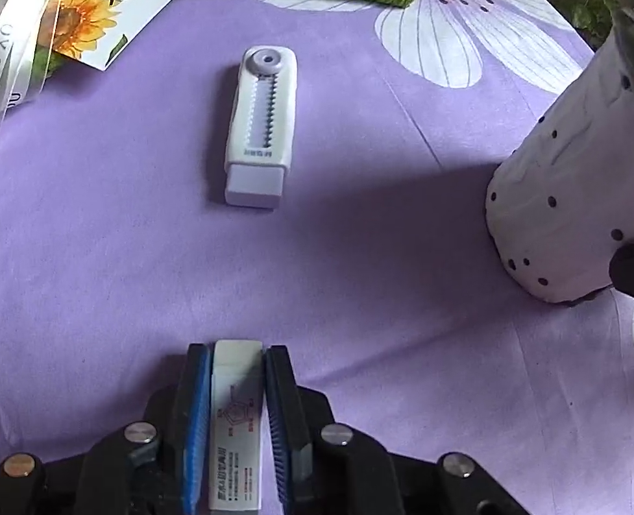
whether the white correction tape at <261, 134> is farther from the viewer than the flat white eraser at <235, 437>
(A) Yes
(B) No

(A)

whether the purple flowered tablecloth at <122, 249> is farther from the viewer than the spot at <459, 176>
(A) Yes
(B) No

(B)

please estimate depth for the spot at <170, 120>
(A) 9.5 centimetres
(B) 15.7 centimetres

(B)

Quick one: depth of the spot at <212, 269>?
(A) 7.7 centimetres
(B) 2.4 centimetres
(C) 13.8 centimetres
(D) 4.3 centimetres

(C)

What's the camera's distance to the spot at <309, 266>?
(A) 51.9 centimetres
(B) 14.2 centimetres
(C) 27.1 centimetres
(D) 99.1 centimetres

(B)

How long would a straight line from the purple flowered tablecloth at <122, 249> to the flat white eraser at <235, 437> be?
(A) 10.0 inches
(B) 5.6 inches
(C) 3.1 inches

(C)

